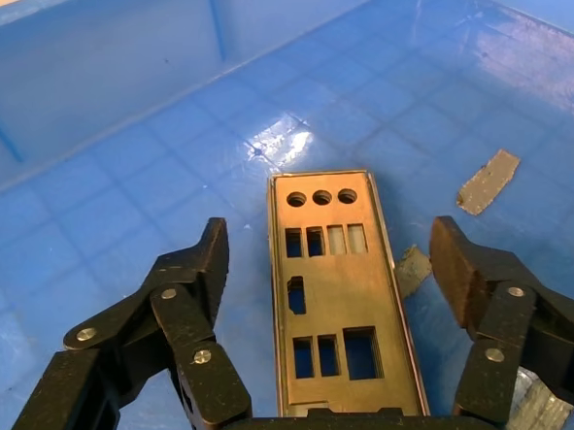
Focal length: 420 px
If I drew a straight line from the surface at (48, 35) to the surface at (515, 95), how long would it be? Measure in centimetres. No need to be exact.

25

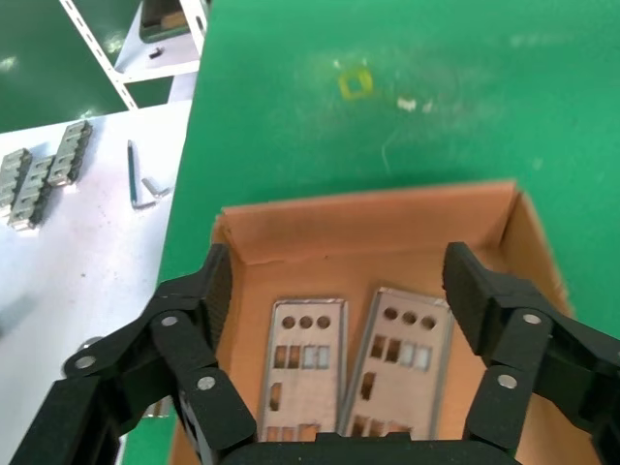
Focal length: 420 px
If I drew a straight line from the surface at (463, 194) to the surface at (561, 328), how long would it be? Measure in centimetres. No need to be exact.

14

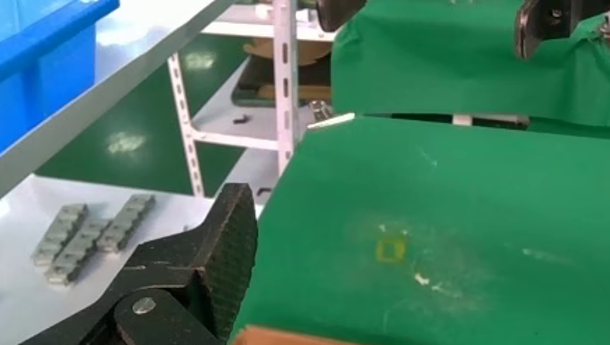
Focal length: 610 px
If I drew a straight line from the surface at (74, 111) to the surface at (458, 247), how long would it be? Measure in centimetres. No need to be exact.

43

